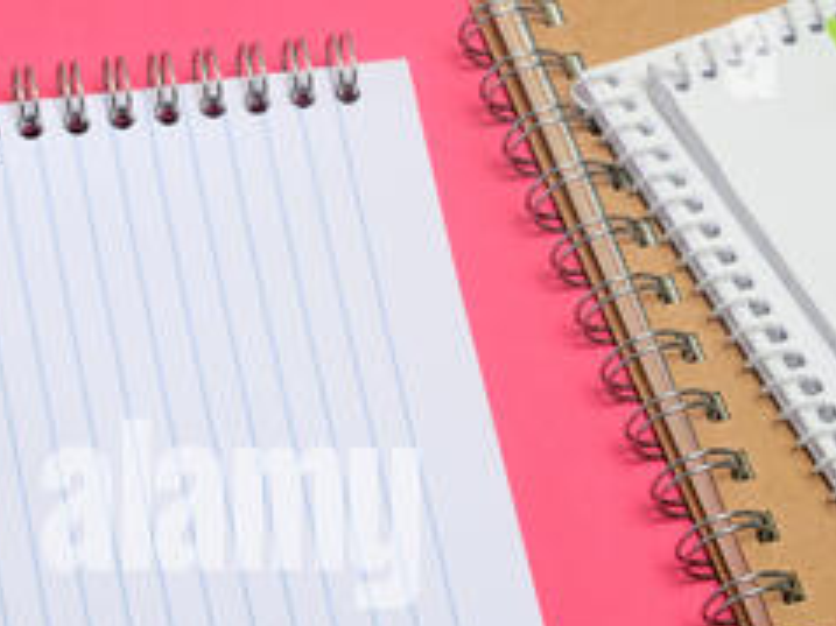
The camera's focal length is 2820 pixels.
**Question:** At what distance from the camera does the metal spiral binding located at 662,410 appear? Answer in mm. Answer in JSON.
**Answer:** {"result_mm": 515}

